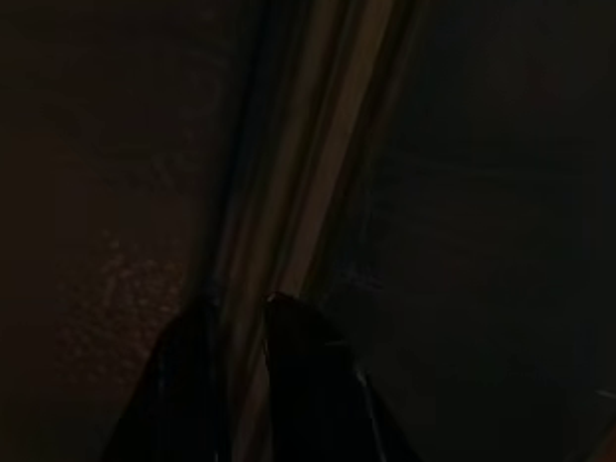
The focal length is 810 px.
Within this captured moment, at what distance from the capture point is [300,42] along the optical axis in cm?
9.0

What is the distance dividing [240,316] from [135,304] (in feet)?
0.060

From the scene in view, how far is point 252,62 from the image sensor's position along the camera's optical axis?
95 mm

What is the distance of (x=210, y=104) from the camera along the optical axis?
9.9cm

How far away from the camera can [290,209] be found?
0.098m

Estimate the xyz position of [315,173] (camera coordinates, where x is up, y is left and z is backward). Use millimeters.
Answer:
(7, -1, -96)

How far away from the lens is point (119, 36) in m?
0.095

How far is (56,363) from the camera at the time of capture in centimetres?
11.5

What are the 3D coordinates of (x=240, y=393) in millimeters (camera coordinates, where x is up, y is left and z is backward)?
(-19, 8, -94)

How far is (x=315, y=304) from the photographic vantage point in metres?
0.101

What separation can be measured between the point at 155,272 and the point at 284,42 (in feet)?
0.123

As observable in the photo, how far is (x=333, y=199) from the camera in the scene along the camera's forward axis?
9.7 cm

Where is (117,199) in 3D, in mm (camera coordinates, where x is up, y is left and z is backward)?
(4, 26, -105)

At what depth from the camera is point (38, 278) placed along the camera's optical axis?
0.362ft
